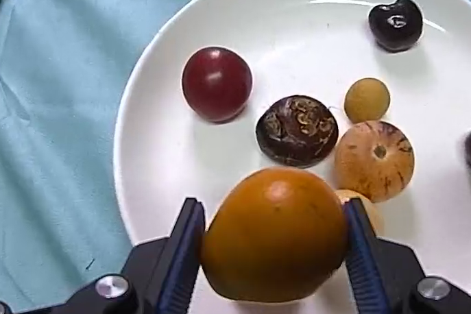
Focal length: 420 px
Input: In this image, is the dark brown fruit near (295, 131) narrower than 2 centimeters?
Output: no
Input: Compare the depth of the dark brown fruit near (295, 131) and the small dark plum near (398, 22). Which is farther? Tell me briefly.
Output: The small dark plum.
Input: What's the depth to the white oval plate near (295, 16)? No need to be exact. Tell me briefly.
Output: Depth: 28 centimeters.
